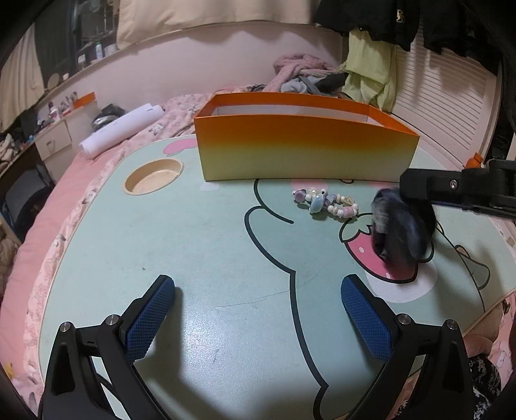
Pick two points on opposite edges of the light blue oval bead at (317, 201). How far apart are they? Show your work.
Real size ≈ 1.6 cm
Edges: (314, 213), (320, 193)
Size in the image = sqrt((320 - 314)^2 + (213 - 193)^2) = 21 px
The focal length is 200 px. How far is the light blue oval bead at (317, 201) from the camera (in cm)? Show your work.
Distance from the camera = focal length * real size / size in the image = 200 * 1.6 / 21 = 15.2 cm
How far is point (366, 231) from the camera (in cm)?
14.4
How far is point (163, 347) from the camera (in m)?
0.085
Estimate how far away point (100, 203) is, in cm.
17.8
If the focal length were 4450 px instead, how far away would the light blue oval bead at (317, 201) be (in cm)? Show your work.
Distance from the camera = focal length * real size / size in the image = 4450 * 1.6 / 21 = 339.0 cm
